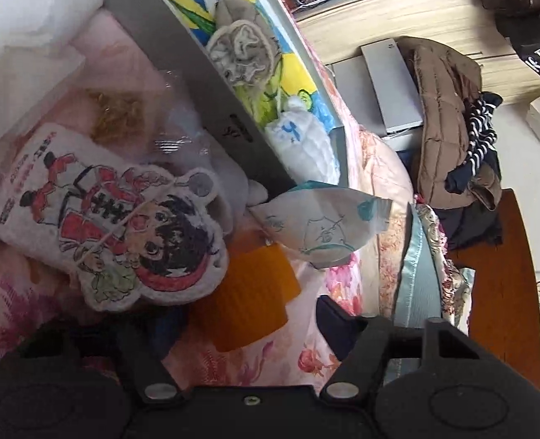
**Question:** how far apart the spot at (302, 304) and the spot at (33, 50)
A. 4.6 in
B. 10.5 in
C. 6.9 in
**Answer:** B. 10.5 in

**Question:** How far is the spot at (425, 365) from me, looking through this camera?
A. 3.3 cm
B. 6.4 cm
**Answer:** B. 6.4 cm

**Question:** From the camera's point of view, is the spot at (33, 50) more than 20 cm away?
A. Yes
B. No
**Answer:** B. No

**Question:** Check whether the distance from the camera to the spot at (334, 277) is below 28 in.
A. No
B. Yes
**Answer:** B. Yes

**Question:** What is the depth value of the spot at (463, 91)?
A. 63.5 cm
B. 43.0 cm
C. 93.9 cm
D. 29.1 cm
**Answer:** C. 93.9 cm

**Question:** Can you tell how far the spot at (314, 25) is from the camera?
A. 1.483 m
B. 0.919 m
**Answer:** B. 0.919 m

